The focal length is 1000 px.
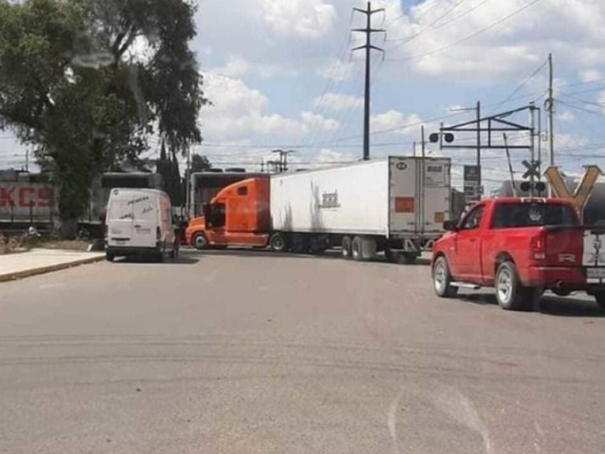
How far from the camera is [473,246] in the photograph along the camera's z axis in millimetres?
17469

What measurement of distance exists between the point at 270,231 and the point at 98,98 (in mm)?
9443

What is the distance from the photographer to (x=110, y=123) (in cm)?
4464

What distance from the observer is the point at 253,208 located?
45.6 meters

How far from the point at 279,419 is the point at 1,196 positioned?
153 feet

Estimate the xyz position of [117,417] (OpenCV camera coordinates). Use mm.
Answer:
(-1420, 1464, 7862)

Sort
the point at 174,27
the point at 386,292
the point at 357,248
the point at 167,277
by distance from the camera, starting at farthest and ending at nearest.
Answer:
1. the point at 174,27
2. the point at 357,248
3. the point at 167,277
4. the point at 386,292

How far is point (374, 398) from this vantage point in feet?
27.8

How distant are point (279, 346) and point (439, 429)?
441 cm

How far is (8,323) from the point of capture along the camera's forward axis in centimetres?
1419

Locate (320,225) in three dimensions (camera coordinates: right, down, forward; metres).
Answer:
(0.71, -0.06, 39.67)

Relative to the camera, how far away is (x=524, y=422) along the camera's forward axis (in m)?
7.54

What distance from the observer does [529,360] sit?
10464mm

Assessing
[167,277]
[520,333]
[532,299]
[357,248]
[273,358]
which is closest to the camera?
[273,358]

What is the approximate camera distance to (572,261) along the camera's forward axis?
15.2m

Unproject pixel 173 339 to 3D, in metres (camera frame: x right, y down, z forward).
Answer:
(-1.55, 1.36, 12.26)

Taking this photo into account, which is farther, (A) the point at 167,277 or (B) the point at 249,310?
(A) the point at 167,277

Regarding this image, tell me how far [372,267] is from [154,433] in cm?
2354

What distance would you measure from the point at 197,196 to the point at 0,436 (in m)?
43.5

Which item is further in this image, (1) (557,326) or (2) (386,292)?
(2) (386,292)

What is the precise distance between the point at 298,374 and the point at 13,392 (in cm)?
259

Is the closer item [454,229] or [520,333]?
[520,333]

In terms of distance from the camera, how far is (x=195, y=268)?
96.0 feet
